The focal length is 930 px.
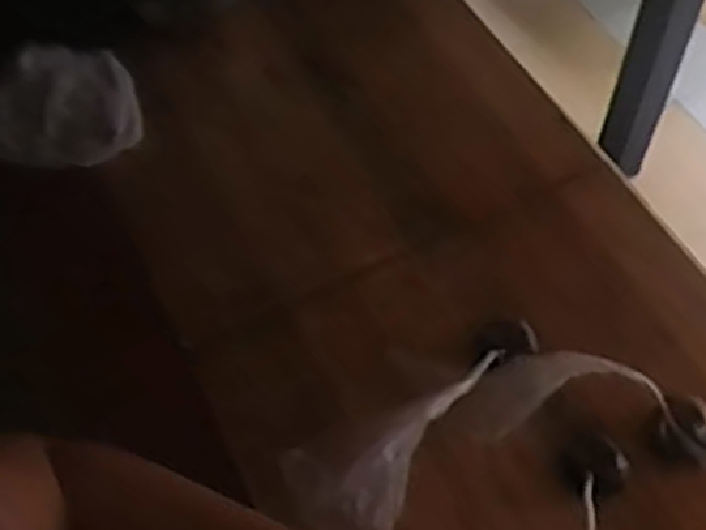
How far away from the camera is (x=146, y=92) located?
848mm

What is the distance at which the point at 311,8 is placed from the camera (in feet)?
2.822

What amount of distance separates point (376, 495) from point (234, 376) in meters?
0.147

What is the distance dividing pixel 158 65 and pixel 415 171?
26.3 centimetres

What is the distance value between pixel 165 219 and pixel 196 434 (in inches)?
10.59

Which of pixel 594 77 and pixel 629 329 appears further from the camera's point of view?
pixel 594 77

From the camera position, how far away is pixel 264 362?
70.3 centimetres

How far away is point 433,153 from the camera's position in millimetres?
891

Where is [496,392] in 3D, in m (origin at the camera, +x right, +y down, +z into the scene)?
(0.103, 0.091, 0.667)

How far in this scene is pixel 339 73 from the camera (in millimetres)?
866

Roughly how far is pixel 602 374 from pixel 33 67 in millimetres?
565

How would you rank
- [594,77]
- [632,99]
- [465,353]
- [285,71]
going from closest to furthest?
[465,353], [285,71], [632,99], [594,77]

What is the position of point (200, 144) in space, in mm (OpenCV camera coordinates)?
(-141, -112, 858)

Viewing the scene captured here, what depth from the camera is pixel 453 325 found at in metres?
0.728

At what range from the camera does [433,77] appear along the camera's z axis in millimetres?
865

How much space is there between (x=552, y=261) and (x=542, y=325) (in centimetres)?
5.7

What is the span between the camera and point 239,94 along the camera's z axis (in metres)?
0.858

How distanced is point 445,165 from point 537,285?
20.3cm

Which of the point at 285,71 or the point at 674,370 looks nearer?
the point at 674,370

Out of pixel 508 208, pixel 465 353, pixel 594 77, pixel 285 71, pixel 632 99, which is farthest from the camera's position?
pixel 594 77

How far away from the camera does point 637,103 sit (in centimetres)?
166.3

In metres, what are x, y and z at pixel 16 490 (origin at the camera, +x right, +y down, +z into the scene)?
(-0.135, 0.090, 0.370)

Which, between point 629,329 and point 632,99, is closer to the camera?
point 629,329
